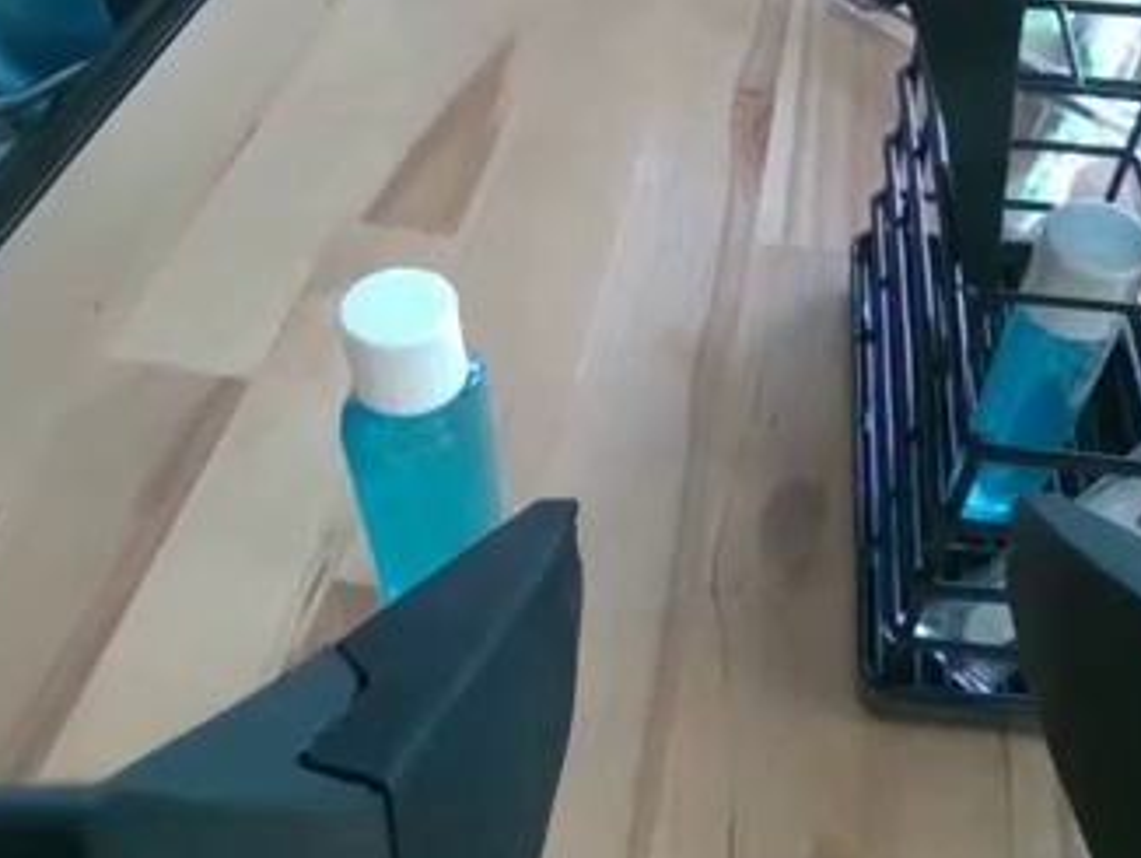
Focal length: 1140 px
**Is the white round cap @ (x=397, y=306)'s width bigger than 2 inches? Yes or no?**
No.

